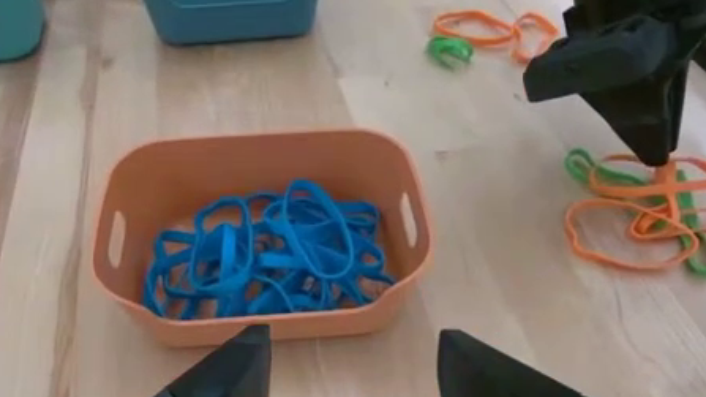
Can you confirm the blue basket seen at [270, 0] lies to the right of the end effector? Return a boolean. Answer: false
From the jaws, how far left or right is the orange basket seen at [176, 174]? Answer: Looks like 8.5 cm to the left.
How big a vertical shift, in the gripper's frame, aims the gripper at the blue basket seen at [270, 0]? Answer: The blue basket seen at [270, 0] is 10.6 cm up.
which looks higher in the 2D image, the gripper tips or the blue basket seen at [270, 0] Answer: The blue basket seen at [270, 0] is higher in the 2D image.
